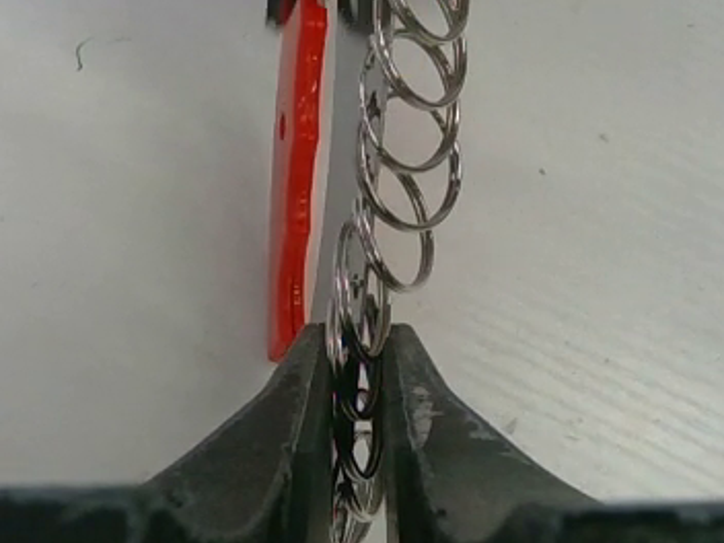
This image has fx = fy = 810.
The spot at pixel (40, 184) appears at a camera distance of 8.7 inches.
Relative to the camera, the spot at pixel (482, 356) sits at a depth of 8.2 inches.
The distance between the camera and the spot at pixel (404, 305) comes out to 8.3 inches.
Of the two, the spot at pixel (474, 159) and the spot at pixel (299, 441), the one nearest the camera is the spot at pixel (299, 441).
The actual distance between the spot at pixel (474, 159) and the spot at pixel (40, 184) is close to 4.7 inches.
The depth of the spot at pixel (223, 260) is 8.4 inches.
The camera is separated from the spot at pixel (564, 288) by 8.3 inches.
